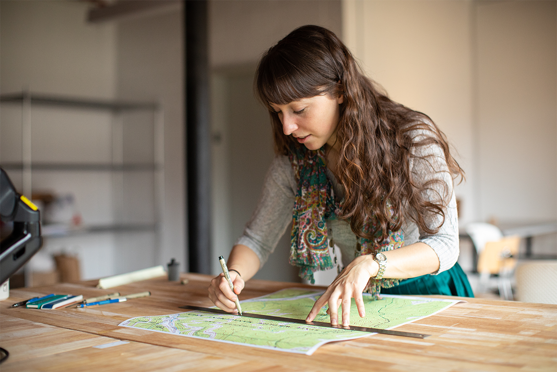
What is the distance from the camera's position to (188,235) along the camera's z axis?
11.5 feet

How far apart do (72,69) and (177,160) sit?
135cm

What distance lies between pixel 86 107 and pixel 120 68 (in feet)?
1.88

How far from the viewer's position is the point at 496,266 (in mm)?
4184

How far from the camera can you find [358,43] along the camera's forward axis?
12.0 ft

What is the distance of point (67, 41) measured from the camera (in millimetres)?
4801

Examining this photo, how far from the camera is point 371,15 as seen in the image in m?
3.77

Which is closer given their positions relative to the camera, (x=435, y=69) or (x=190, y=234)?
(x=190, y=234)

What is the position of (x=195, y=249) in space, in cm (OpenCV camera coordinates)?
(-56, 43, 349)

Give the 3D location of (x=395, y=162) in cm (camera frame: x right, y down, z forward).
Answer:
(33, -7, 148)

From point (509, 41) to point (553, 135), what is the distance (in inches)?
42.7

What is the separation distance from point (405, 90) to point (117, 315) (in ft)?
11.4

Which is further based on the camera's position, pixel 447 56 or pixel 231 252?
pixel 447 56

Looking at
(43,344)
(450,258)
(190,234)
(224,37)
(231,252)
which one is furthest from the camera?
(224,37)

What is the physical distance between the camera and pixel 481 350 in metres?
0.94

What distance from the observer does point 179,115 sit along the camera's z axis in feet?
14.9

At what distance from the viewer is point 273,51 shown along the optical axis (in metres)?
1.49

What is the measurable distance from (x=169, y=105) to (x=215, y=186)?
2.85 ft

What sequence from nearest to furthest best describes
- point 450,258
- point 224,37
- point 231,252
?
point 450,258, point 231,252, point 224,37

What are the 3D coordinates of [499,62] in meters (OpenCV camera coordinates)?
(2.34, -1.31, 5.55)

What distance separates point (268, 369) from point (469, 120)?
5232mm

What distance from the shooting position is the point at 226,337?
1076mm
